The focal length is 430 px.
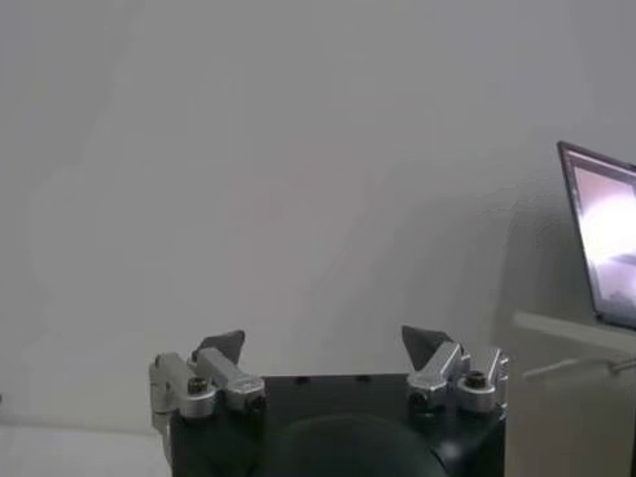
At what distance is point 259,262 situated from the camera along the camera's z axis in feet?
1.83

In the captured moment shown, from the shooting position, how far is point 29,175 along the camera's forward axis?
1.588 feet

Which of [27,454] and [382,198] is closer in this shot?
[27,454]

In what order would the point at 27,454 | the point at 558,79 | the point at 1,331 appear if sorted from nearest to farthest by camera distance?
the point at 27,454, the point at 1,331, the point at 558,79

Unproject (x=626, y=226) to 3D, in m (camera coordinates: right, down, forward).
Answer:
(0.428, -0.017, 0.591)

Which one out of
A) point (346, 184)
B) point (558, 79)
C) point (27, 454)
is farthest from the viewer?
point (558, 79)

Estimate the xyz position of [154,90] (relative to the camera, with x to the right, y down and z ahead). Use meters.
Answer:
(-0.201, -0.182, 0.523)

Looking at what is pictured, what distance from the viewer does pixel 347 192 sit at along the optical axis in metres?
0.60

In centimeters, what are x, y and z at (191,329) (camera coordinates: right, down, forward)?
(-15.8, 11.3, 52.5)

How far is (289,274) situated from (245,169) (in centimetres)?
14.9

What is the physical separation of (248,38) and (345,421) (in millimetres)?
536

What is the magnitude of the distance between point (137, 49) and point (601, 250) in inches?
24.95

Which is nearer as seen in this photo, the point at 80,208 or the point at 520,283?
the point at 80,208

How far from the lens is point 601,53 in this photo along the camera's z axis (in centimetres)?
74.2

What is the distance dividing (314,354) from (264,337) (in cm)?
7.2

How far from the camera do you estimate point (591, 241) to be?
54.8 centimetres

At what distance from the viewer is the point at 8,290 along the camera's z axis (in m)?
0.47

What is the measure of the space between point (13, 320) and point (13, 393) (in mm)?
80

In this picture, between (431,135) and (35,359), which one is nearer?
(35,359)

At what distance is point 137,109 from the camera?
20.38 inches

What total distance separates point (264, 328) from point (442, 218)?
0.31 m

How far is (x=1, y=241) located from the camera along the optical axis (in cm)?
47.1

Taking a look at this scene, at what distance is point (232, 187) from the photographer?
21.66 inches
